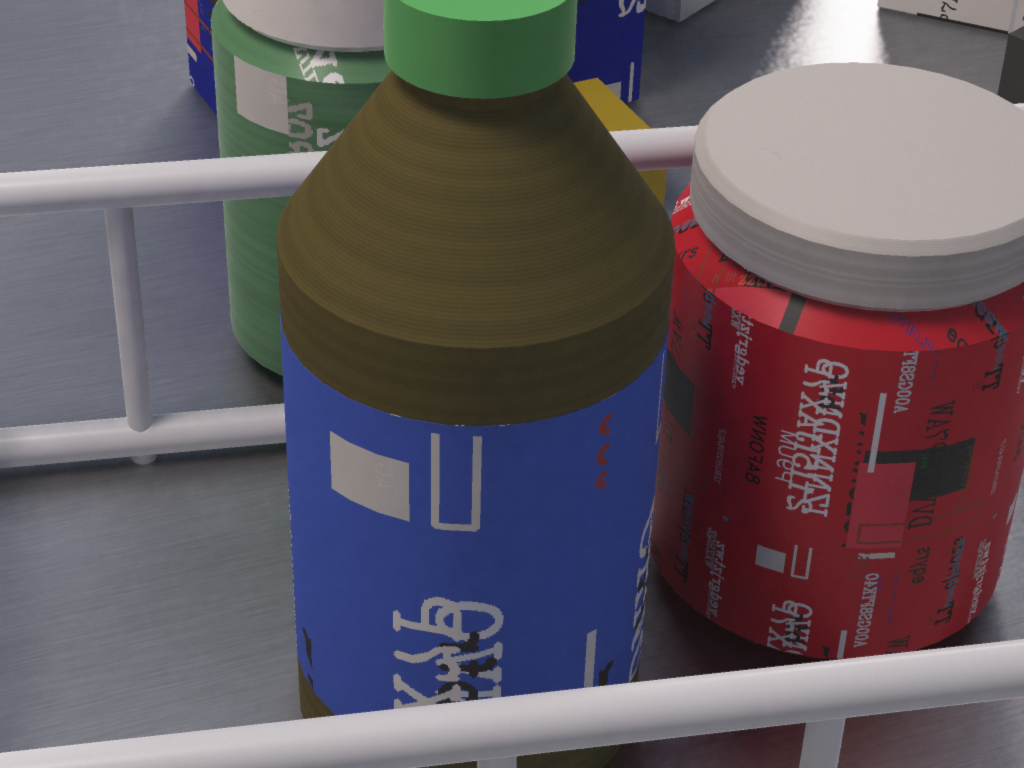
Which one is closer to the lens, the spot at pixel (747, 488) or the spot at pixel (671, 105), in this image? Return JSON.
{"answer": "spot at pixel (747, 488)"}

Measure how far the spot at pixel (237, 443) and the bottle at pixel (472, 378) are from each other. Answer in mm. Return JSON.
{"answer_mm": 150}

i need the depth for the bottle at pixel (472, 378)
Answer in mm. Return JSON.
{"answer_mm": 323}

What's the distance from my viewpoint to the spot at pixel (141, 188)? Answer in mm. Return JSON.
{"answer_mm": 420}

Does the jar at pixel (845, 360) lie beyond 700 millimetres of the camera? Return JSON.
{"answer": false}

I want to know how far the spot at pixel (814, 480) is from the camera. Answer in mm. Return JSON.
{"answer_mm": 385}

